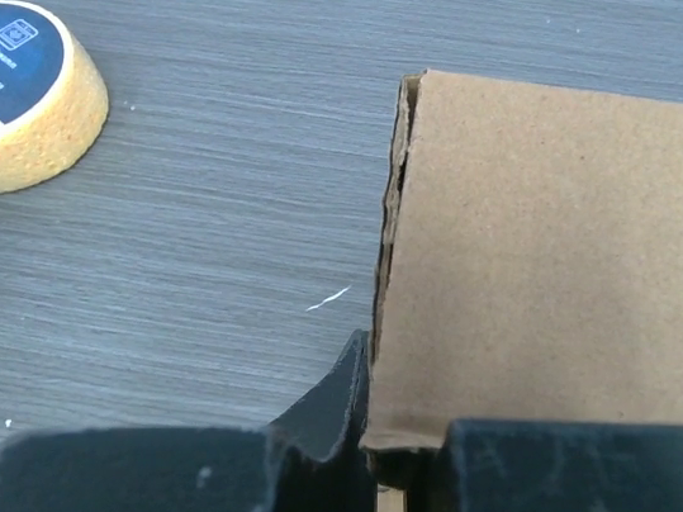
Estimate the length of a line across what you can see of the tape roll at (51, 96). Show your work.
Real size ≈ 9.0 cm
Opposite edges: (51, 13), (51, 178)
Size in pixels = 178 - 13 = 165 px
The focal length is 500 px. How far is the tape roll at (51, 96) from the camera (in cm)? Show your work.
Depth = focal length * real size / size in pixels = 500 * 9.0 / 165 = 27.3 cm
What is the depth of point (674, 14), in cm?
33.4
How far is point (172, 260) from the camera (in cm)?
26.0
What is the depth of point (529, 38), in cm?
32.3
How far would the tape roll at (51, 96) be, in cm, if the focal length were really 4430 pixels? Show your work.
Depth = focal length * real size / size in pixels = 4430 * 9.0 / 165 = 241.6 cm
